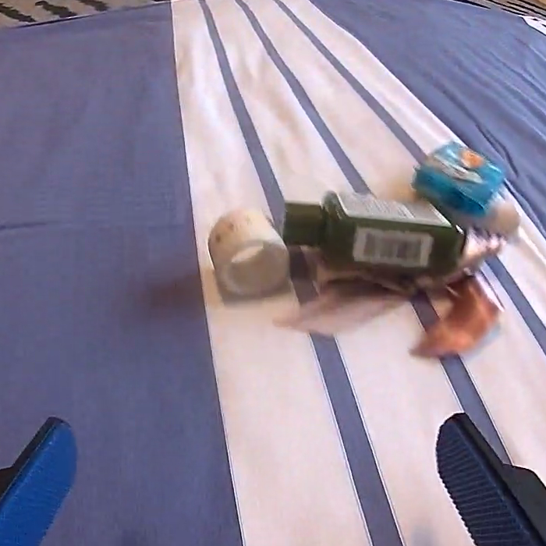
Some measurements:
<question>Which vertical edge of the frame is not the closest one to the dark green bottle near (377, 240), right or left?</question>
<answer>Left</answer>
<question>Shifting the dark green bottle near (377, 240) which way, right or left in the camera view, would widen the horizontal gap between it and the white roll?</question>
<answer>Right</answer>
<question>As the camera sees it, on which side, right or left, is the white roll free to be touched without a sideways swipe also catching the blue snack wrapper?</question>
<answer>Left</answer>
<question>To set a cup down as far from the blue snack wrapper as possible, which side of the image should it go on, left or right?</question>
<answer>Left</answer>
